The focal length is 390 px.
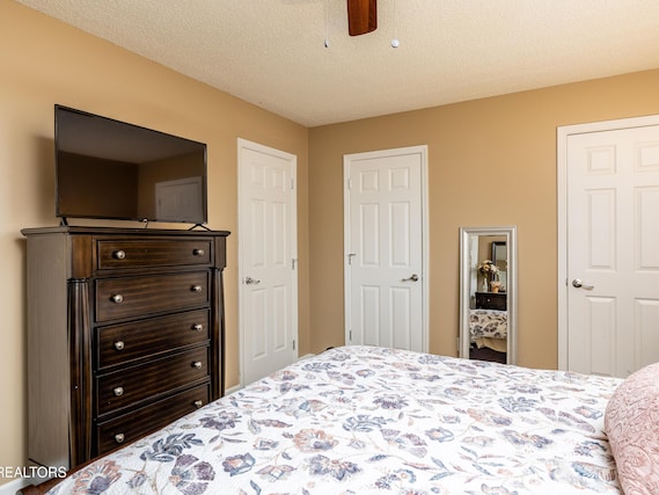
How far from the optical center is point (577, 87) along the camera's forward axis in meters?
3.07

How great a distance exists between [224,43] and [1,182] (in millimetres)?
1452

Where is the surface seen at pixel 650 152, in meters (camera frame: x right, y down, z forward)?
(2.34, -0.69, 2.85)

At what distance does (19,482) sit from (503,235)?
3.61 m

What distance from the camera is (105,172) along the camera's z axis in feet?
6.95

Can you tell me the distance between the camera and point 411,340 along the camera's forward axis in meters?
3.74

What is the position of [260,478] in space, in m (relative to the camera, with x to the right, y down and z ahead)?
(-0.18, 0.59, 1.01)

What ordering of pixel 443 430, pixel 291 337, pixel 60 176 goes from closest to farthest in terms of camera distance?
pixel 443 430 → pixel 60 176 → pixel 291 337

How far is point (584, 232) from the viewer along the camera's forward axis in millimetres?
3065

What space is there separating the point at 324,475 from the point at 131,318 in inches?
55.1

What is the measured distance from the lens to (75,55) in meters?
2.29

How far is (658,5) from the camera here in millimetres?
2081

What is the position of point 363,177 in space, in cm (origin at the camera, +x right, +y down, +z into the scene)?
(34, -71, 400)

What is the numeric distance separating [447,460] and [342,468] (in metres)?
0.30

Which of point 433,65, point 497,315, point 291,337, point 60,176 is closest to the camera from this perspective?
point 60,176

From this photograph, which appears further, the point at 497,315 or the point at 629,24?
the point at 497,315

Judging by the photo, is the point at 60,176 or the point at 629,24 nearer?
the point at 60,176

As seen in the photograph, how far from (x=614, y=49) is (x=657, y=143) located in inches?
31.4

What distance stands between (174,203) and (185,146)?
1.26ft

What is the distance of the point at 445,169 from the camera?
3603 millimetres

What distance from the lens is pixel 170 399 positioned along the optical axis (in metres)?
2.18

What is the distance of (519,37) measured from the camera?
7.90 ft

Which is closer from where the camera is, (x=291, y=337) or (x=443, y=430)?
(x=443, y=430)
